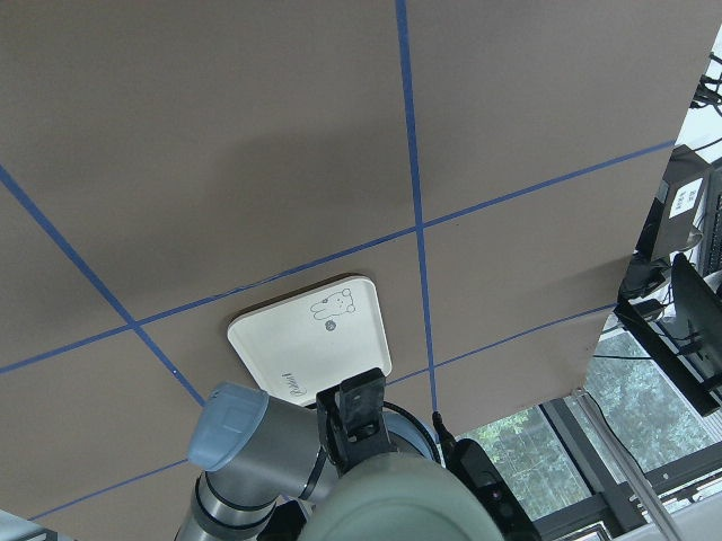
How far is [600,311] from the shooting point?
1066 mm

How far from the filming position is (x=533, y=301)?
3.123 ft

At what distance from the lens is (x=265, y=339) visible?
0.79m

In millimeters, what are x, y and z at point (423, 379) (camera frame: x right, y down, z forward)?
(125, 212, 1042)

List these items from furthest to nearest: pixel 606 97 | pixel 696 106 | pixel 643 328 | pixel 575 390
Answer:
pixel 575 390 → pixel 643 328 → pixel 696 106 → pixel 606 97

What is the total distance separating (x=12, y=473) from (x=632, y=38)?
107.8cm

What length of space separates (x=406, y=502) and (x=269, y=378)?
57.1cm

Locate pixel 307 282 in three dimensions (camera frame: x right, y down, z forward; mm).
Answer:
(-74, 13, 723)

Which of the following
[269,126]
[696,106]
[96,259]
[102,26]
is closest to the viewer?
[102,26]

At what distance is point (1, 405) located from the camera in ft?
2.33

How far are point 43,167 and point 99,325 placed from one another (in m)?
0.24

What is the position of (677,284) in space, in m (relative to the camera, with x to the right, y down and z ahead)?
(0.607, 0.023, 1.002)

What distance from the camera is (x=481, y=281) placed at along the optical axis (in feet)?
2.79

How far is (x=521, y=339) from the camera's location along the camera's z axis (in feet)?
3.44

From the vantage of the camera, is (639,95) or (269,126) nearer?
(269,126)

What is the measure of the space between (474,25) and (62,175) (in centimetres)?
42.8

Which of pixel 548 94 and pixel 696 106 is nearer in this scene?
pixel 548 94

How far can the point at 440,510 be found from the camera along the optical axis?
320mm

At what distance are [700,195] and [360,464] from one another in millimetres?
889

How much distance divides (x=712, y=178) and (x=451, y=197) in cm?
64.9

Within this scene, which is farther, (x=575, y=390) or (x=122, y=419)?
(x=575, y=390)

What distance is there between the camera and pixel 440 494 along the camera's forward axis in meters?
0.33

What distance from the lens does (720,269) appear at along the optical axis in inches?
51.22
